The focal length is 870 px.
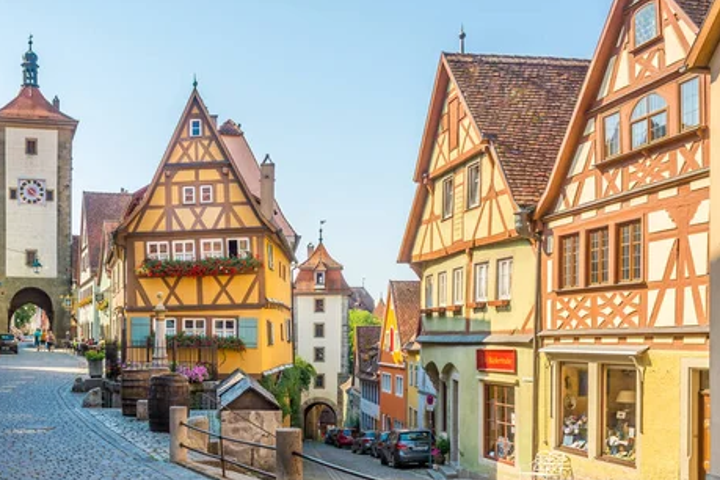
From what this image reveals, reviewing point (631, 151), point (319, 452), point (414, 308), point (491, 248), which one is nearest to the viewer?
point (631, 151)

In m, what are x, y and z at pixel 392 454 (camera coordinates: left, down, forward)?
(-1.01, 6.57, 26.58)

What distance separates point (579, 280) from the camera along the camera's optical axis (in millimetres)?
18434

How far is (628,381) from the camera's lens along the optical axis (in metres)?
17.0

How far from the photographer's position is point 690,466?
1491 cm

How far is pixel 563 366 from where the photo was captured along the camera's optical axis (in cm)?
1901

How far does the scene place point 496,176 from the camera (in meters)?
21.4

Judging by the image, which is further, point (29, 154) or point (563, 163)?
point (29, 154)

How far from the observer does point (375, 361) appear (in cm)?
5475

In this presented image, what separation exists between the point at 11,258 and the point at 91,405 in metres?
37.6

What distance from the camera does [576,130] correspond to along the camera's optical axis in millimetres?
18774

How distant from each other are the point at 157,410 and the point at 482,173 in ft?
32.6

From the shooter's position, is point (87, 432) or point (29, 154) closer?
point (87, 432)

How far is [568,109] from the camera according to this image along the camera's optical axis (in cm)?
2324

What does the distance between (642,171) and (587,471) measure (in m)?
6.13

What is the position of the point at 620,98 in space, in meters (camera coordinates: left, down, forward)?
(-5.11, -2.79, 17.38)

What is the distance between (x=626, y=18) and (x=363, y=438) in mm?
24594

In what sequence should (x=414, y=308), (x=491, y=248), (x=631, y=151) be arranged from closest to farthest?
(x=631, y=151) < (x=491, y=248) < (x=414, y=308)

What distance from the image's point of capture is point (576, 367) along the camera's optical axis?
18656 millimetres

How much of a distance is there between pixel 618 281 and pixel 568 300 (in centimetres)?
169

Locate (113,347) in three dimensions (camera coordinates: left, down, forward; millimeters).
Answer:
(8309, 3624, 28994)

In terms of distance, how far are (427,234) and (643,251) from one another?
1068 centimetres

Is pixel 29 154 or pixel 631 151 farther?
pixel 29 154
